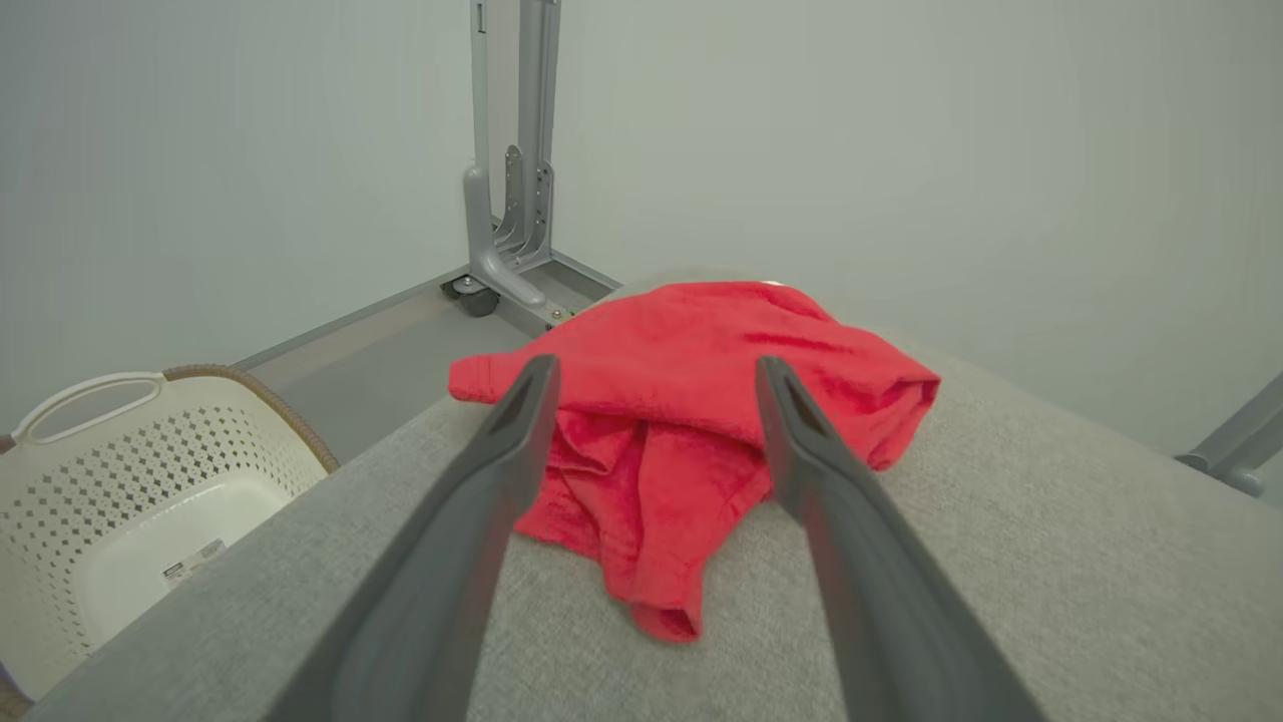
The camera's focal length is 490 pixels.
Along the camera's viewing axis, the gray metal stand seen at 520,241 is 913 millimeters out.
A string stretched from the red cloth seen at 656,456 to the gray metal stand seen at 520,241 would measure 797 millimeters.
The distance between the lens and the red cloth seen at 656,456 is 187 millimeters.
